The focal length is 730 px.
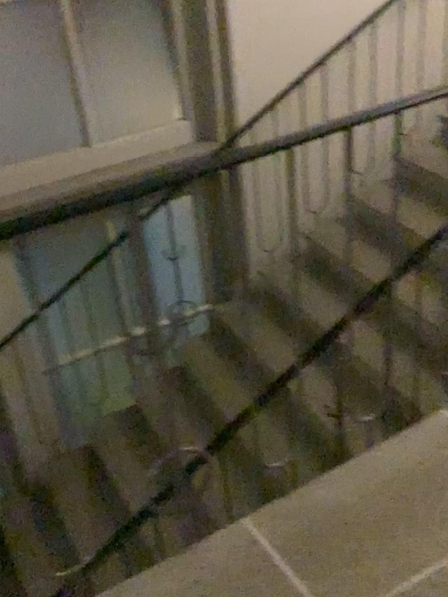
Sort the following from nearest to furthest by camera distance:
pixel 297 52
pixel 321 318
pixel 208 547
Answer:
pixel 208 547
pixel 321 318
pixel 297 52

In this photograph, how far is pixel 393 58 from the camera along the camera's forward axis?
4.64 metres

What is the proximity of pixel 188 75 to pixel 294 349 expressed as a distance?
5.52ft

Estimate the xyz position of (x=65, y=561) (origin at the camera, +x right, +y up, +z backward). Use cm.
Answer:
(-83, -137, -378)

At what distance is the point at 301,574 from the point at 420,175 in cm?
298

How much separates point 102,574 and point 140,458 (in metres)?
0.66

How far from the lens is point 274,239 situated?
4596mm

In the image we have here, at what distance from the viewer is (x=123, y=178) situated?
4.03m

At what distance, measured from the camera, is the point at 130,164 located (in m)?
4.26

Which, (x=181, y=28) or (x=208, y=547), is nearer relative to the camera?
(x=208, y=547)

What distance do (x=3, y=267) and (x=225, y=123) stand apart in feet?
5.03

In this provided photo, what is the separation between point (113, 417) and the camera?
13.9 feet

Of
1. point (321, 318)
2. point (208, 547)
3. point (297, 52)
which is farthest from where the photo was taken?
point (297, 52)

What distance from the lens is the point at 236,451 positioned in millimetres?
2742

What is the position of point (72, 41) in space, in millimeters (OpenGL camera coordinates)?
(-814, 1377, -3880)

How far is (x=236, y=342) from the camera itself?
4157mm

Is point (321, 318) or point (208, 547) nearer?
point (208, 547)

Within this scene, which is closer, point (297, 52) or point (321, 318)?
point (321, 318)

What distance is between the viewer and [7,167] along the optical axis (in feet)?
12.9

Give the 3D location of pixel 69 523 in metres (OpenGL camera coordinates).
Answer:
(-0.83, -1.20, -3.85)

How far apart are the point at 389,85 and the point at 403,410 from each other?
233 centimetres

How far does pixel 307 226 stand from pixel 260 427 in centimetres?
201

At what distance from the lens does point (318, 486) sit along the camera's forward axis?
190 cm
